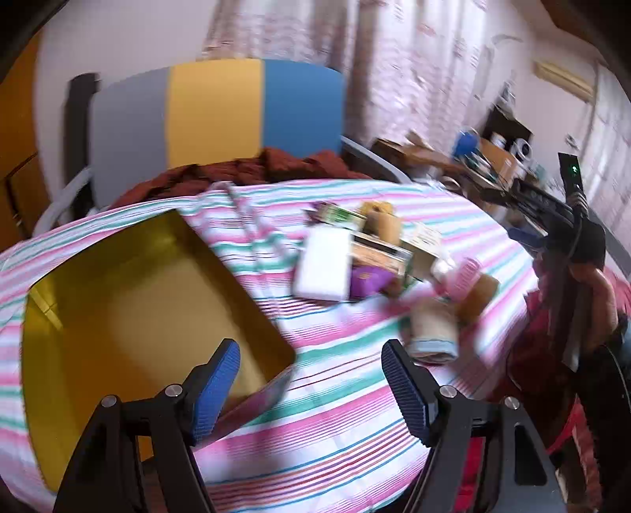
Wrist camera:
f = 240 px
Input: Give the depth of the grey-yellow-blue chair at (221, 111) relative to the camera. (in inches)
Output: Depth: 28.7 inches.
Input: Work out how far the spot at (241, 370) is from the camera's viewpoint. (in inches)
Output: Around 8.4 inches.
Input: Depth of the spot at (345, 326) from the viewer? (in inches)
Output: It's roughly 10.4 inches from the lens.
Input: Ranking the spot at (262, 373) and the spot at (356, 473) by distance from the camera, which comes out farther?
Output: The spot at (262, 373), it's more distant.
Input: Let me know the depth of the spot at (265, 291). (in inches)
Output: Looks like 11.1 inches.
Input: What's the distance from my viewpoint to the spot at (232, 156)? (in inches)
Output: I'd say 33.4 inches.
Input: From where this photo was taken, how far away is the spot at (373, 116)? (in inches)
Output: 36.2 inches or so.
